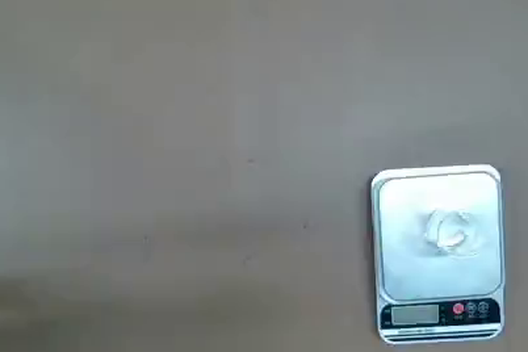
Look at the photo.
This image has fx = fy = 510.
Report the depth value at the scale. Tell me briefly.
=> From where the picture was taken, the scale is about 568 mm away.
What does the scale measure across? Tell me briefly.
=> The physical width of the scale comes out to 142 mm.
